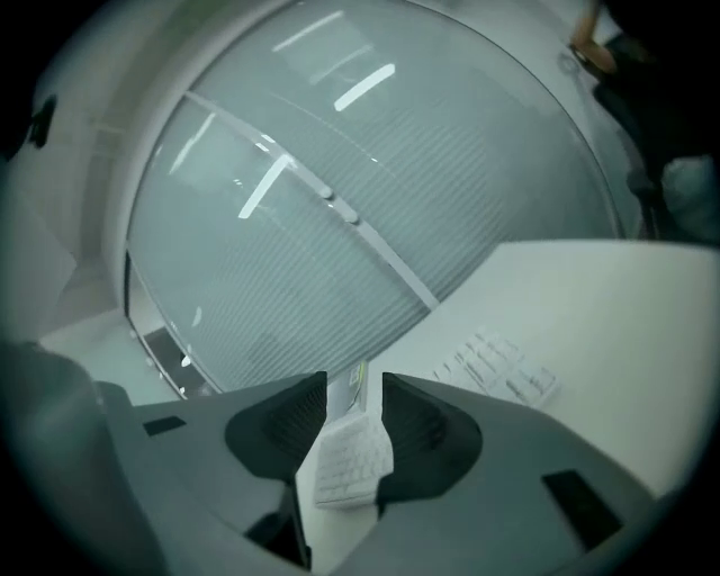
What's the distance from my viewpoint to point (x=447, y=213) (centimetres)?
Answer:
37.6
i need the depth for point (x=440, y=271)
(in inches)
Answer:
16.3
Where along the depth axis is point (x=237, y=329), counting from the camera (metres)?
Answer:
0.525
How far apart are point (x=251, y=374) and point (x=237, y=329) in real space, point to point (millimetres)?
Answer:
196
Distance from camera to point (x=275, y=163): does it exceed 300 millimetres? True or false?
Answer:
True.
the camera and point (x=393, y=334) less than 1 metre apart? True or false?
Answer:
True.
